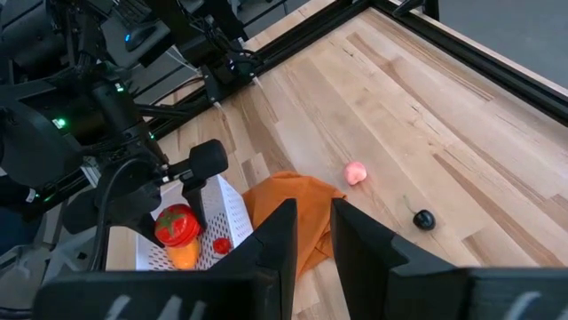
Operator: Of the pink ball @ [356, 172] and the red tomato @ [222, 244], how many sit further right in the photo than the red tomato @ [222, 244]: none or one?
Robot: one
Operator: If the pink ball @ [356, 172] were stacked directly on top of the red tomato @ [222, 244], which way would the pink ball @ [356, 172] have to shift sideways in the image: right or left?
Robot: left
